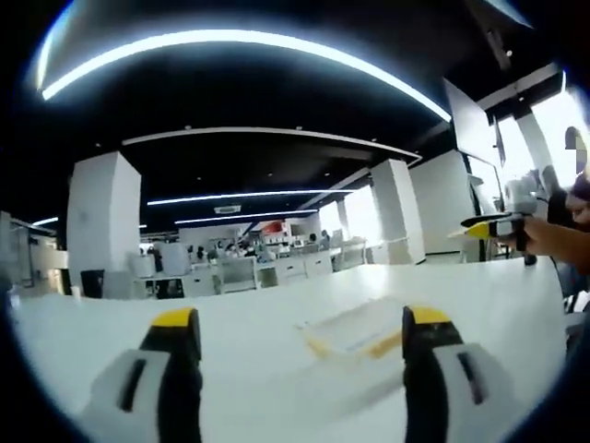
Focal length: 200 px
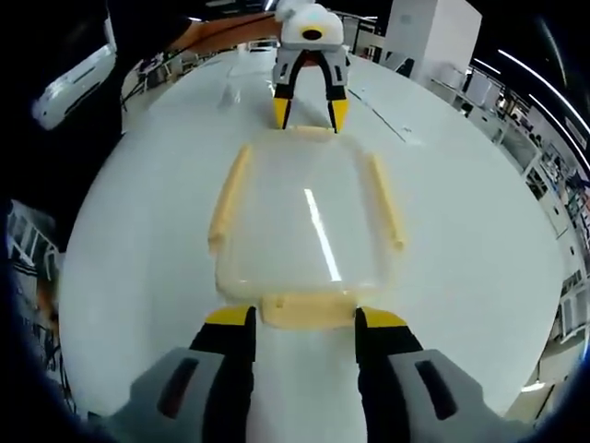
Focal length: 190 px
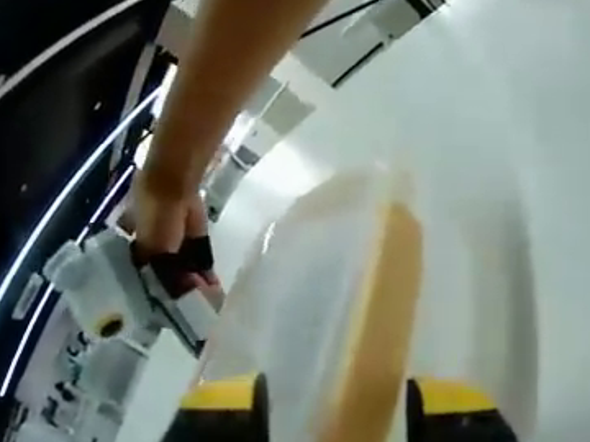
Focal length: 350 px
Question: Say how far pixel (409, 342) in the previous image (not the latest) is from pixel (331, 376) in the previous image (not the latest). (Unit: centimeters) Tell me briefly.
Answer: Close to 7 cm.

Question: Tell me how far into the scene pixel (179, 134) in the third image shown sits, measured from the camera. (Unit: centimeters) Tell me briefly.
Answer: It's 24 cm away.

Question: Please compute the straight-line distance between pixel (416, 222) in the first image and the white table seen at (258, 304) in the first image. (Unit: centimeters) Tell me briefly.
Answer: roughly 475 cm

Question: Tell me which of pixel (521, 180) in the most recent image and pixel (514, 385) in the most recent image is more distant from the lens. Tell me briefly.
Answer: Pixel (521, 180) in the most recent image is further away.

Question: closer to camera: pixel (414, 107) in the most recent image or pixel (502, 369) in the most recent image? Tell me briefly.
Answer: The closer one is pixel (502, 369) in the most recent image.

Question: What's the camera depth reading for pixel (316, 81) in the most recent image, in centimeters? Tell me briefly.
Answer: About 465 cm from the camera.

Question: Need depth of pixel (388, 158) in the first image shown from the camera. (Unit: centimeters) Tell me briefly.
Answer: Close to 443 cm.

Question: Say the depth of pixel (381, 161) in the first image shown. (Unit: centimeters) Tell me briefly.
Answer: 467 cm or so.

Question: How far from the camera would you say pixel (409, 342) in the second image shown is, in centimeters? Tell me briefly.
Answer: It's roughly 6 cm from the lens.

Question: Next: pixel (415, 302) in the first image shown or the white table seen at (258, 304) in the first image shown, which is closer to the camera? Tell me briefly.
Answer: It looks like pixel (415, 302) in the first image shown is nearer.

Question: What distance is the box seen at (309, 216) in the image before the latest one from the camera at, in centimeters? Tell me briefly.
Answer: 17 cm or so.

